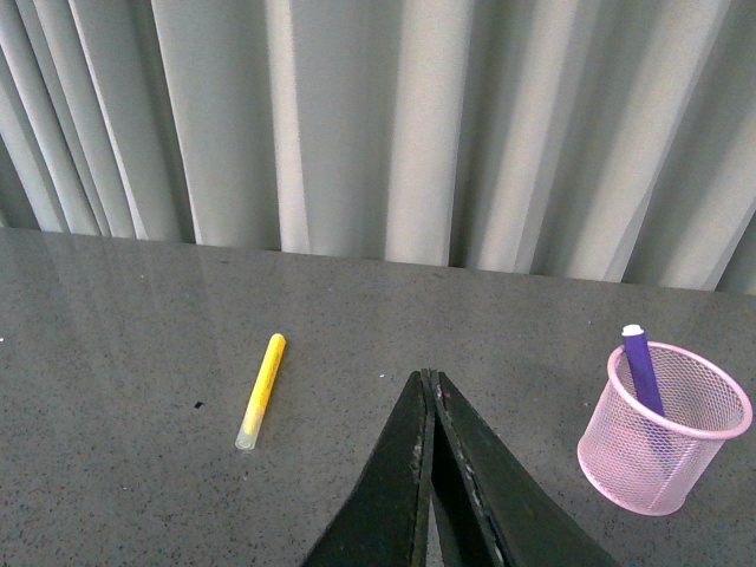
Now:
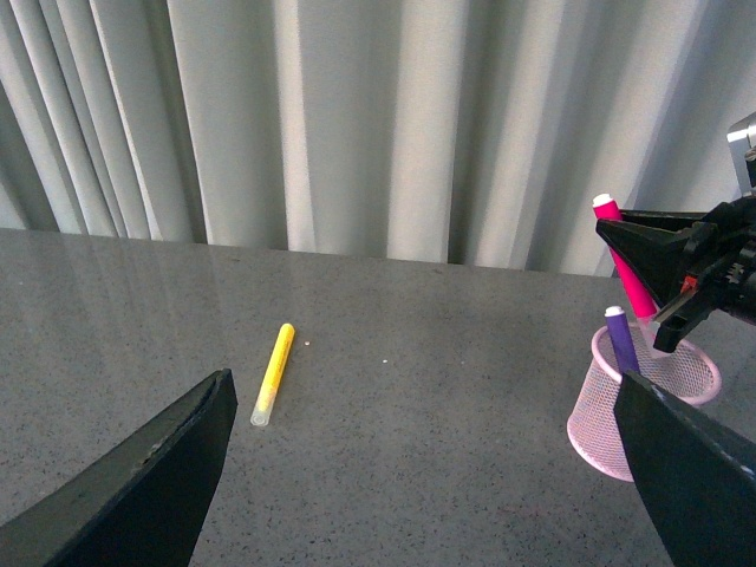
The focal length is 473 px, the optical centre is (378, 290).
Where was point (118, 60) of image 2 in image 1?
[96, 48]
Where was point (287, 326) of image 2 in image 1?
[278, 336]
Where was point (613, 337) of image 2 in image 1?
[631, 359]
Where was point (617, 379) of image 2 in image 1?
[635, 407]
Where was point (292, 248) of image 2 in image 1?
[285, 249]
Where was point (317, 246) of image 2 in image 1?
[311, 247]
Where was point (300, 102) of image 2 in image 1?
[293, 95]
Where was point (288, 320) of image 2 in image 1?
[279, 329]
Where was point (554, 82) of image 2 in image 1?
[566, 76]
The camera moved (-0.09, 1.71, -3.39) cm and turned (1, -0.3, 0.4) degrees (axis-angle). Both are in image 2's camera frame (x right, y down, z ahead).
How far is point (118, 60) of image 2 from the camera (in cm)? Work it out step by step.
In image 1: (96, 48)
Lens distortion: small
Without the rotation = (96, 48) rotated by (-1, 0.3, -0.4) degrees = (100, 61)
Disparity in x = 100 - 118 = -18 px
Pixels from centre = 100 - 378 = -278 px
Depth = (focal length * move right - pixels from centre * move ahead) / disparity = (473 * (-0.09) - (-278) * (-3.39)) / (-18) = (-42.57 - 942.42) / (-18) = -984.99 / (-18) = 54.7 cm
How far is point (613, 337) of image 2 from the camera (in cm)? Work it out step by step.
In image 1: (631, 359)
Lens distortion: small
Without the rotation = (631, 359) rotated by (-1, 0.3, -0.4) degrees = (635, 366)
Disparity in y = 366 - 337 = 29 px
Pixels from centre = 366 - 290 = 76 px
Depth = (focal length * move down - pixels from centre * move ahead) / disparity = (473 * 1.71 - 76 * (-3.39)) / 29 = (808.83 - (-257.64)) / 29 = 1066.47 / 29 = 36.8 cm
